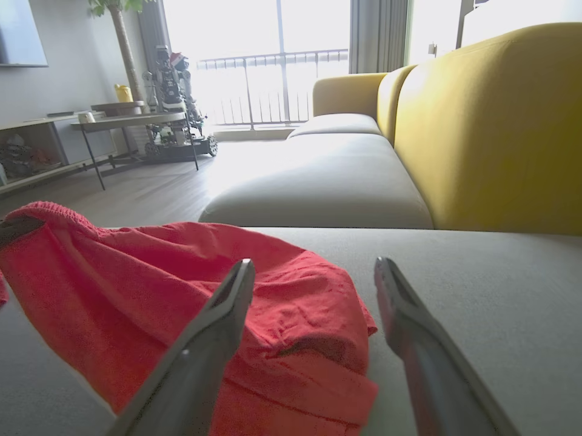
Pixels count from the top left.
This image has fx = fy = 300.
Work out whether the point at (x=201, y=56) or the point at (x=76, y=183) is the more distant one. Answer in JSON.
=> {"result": "point at (x=201, y=56)"}
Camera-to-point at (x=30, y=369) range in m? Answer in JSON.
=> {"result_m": 0.269}
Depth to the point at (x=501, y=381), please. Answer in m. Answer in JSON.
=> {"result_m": 0.211}
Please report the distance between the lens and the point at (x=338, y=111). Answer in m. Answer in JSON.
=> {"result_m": 2.516}
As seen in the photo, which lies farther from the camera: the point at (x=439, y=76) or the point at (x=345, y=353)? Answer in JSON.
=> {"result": "point at (x=439, y=76)"}
